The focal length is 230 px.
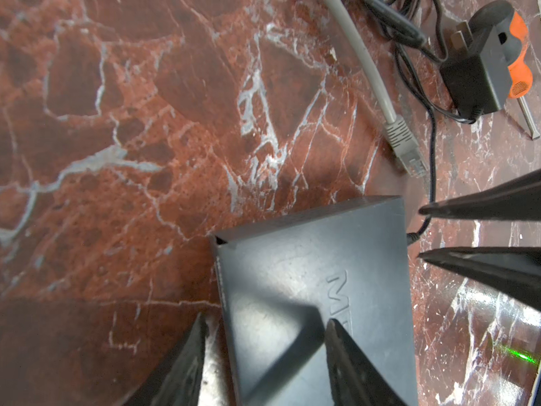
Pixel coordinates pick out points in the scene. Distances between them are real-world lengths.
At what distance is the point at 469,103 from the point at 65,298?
271mm

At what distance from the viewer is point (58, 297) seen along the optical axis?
0.245 ft

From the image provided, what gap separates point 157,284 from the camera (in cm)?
8.9

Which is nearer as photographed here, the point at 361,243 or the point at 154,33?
the point at 154,33

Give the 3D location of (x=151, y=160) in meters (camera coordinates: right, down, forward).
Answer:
(-0.046, -0.015, 0.087)

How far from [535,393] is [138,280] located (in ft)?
1.656

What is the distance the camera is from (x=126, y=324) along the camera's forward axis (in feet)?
0.277

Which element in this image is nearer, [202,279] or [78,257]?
[78,257]

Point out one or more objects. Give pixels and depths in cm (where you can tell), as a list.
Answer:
- small black plug [413,238]
- grey network plug [402,140]: 14.4 cm
- switch [311,274]: 9.3 cm
- black power adapter [472,77]: 17.1 cm
- orange-handled screwdriver [518,69]: 20.7 cm

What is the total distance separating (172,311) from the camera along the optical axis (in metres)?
0.092

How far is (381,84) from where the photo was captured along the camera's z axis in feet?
0.429

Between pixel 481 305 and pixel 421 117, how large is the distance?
0.621ft

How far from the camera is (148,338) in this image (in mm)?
88

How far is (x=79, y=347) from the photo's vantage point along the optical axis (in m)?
0.078

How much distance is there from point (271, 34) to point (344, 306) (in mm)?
124

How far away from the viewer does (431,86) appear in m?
0.178

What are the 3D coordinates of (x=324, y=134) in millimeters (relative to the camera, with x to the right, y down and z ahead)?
(30, -36, 128)
